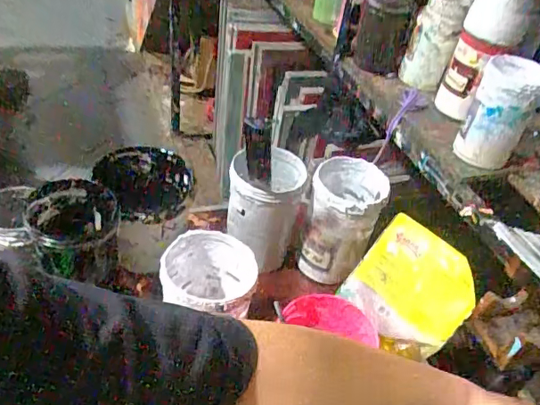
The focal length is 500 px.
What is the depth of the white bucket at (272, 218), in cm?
67.5
